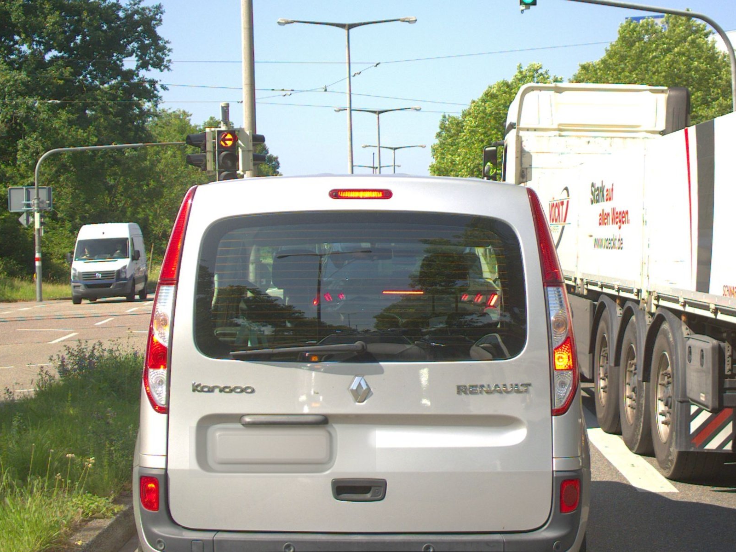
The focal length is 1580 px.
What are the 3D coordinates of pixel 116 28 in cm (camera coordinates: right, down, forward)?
(-1207, -1176, 7558)

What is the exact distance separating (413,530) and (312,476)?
446 millimetres

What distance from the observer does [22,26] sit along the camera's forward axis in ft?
234

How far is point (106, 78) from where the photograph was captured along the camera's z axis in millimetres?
74217

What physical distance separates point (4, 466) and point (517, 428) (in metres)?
4.42

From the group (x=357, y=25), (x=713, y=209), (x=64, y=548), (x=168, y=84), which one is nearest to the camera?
(x=64, y=548)

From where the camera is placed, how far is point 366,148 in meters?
60.3

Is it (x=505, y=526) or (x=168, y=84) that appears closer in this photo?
(x=505, y=526)

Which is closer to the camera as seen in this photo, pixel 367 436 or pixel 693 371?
pixel 367 436

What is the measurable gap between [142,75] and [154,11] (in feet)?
10.2

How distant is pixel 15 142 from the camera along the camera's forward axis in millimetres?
75468

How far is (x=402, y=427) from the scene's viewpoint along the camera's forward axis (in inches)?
225

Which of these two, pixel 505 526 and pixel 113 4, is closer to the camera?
pixel 505 526

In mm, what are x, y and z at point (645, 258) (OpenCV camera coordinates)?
(1956, -120, 11083)

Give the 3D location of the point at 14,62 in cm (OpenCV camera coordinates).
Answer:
(-1753, -1054, 7841)

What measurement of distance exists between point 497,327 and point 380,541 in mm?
1081

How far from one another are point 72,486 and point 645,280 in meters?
4.49

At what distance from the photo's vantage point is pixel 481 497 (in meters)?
5.69

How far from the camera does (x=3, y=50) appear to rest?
72.9 metres

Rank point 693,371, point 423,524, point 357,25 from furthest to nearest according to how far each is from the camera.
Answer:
point 357,25, point 693,371, point 423,524

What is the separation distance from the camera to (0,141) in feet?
244

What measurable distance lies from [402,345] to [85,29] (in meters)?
75.4

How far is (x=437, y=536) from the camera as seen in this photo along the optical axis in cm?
571
